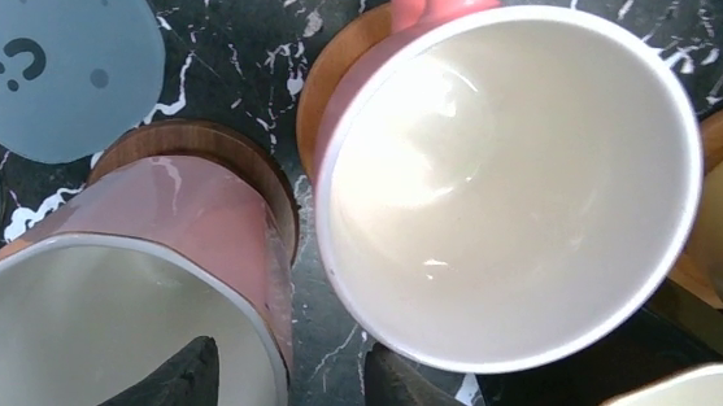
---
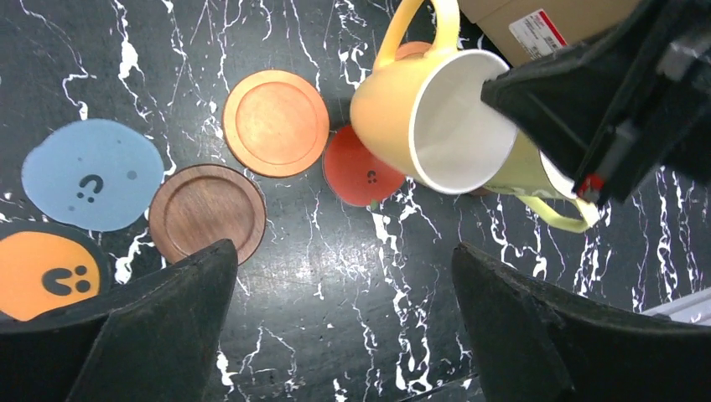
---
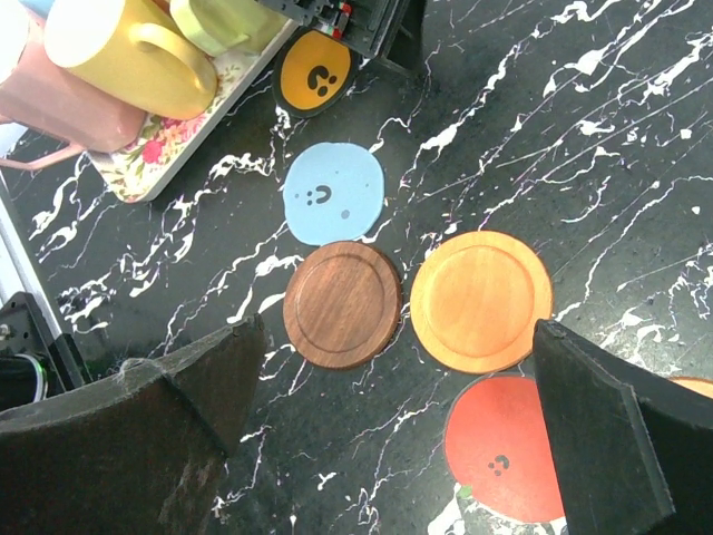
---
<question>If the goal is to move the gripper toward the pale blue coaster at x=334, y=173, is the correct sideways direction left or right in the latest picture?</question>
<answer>left</answer>
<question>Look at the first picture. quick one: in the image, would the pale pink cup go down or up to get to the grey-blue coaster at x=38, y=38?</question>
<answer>up</answer>
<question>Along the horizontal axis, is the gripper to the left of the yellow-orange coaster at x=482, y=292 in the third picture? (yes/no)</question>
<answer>yes</answer>
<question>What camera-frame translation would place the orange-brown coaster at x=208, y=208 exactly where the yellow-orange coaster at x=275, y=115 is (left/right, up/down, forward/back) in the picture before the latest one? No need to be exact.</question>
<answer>52 mm to the right, 79 mm up, 13 mm forward</answer>
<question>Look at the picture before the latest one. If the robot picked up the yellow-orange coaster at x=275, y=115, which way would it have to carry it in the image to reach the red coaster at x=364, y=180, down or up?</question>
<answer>down</answer>
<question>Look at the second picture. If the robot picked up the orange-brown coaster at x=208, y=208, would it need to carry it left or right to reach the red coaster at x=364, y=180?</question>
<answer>right</answer>
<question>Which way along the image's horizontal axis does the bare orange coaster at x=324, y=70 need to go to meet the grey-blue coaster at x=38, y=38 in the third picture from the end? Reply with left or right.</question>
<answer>left</answer>
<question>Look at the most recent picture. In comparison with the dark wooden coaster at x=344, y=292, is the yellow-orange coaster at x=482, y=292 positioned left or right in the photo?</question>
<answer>right</answer>
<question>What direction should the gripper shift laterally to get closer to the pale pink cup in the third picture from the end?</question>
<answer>right</answer>
